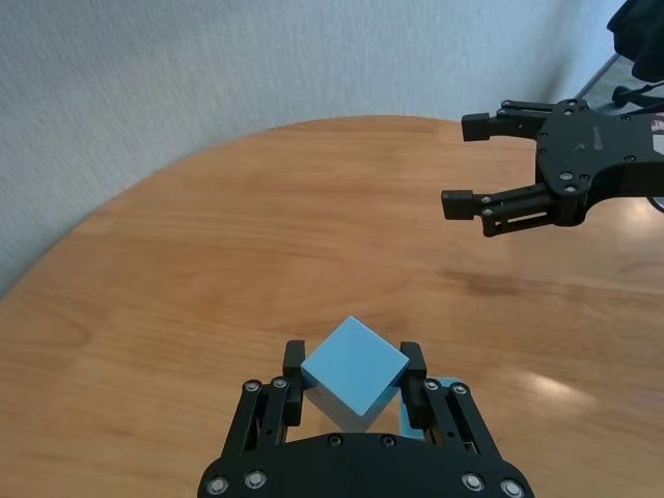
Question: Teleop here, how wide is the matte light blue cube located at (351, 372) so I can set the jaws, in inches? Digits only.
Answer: 1.4

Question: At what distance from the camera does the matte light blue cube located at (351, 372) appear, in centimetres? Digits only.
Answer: 15.6

